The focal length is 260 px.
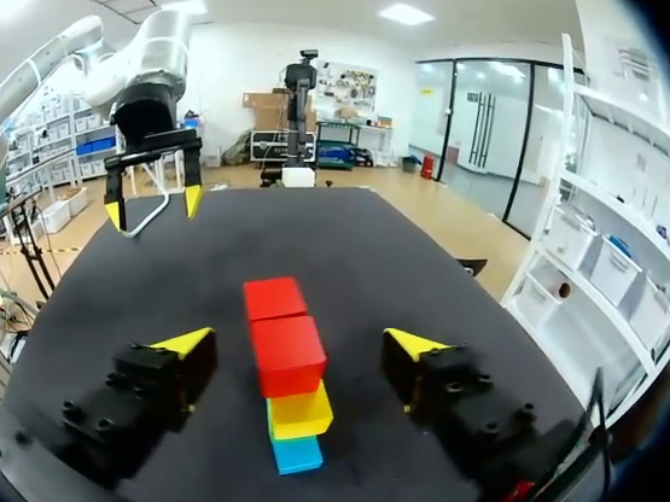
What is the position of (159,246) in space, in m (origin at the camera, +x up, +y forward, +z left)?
(0.005, 0.346, 0.284)

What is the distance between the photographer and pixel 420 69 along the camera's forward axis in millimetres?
3926

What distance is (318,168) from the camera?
3965 mm

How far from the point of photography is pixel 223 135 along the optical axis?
3.666 meters

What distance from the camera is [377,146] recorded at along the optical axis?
4.682 m

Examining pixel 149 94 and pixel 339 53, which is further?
pixel 339 53

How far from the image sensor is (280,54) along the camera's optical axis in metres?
3.266

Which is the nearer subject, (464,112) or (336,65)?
(464,112)

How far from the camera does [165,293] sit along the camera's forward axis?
26.8cm

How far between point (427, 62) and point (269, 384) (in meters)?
5.457

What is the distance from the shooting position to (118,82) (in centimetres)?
21.7

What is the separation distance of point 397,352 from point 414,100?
5.480 metres

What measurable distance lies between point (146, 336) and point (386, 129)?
500.3 cm

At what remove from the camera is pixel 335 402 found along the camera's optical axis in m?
0.196

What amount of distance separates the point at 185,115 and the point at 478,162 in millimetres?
4616

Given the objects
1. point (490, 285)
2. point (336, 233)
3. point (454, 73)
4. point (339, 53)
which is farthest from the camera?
point (339, 53)

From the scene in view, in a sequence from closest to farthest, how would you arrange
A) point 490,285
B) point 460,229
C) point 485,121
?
point 490,285
point 460,229
point 485,121

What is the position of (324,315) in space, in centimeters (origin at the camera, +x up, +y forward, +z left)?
(-7.4, 28.8, 1.2)

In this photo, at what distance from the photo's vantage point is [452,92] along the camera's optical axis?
11.317ft

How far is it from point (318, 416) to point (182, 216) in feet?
1.552

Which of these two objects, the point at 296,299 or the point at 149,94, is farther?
the point at 149,94

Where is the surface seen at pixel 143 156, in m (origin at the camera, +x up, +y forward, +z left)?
(0.116, 0.231, 0.233)

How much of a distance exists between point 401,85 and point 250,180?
3.501 meters
